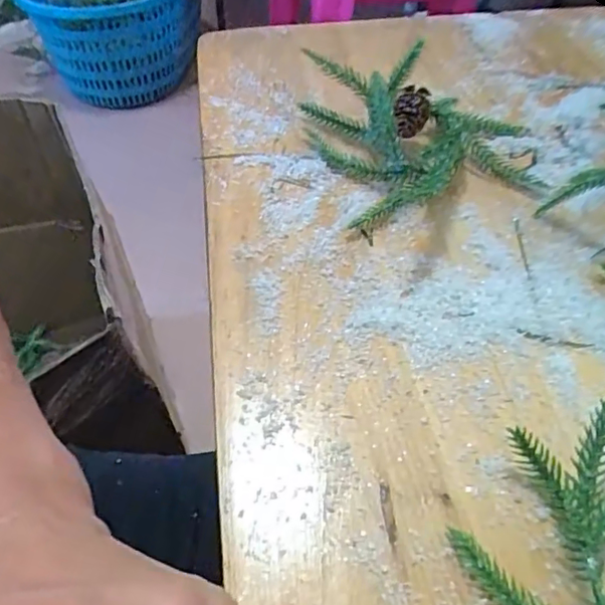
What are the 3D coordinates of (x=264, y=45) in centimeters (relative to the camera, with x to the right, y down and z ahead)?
(-2.7, -18.4, 40.3)

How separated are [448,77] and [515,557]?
313mm

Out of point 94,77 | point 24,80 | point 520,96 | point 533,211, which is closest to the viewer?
point 533,211

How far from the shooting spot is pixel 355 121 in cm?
33.6

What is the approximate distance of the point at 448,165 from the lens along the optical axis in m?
0.295

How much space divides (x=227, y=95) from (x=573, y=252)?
0.233m

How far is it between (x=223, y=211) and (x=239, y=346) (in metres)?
0.089

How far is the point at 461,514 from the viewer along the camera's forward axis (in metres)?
0.199

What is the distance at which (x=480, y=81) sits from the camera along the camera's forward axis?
37.9 cm

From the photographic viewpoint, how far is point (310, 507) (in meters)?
0.202

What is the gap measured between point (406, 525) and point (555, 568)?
50 millimetres

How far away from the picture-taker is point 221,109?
36.1 cm

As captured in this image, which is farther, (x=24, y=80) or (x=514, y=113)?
(x=24, y=80)

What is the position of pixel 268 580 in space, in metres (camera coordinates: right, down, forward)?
(-0.011, 0.092, 0.187)

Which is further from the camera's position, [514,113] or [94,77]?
[94,77]

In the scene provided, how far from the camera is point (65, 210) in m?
0.879

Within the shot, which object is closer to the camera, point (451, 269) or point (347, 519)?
point (347, 519)

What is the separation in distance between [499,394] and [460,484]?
0.144 feet

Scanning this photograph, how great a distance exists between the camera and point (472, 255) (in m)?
0.275

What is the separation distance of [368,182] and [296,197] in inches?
1.59

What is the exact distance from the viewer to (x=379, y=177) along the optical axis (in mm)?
306

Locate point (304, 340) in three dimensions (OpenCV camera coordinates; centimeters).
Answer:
(0.1, 1.7, 24.8)

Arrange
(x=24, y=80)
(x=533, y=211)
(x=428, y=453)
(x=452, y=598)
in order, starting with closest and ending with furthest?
(x=452, y=598), (x=428, y=453), (x=533, y=211), (x=24, y=80)
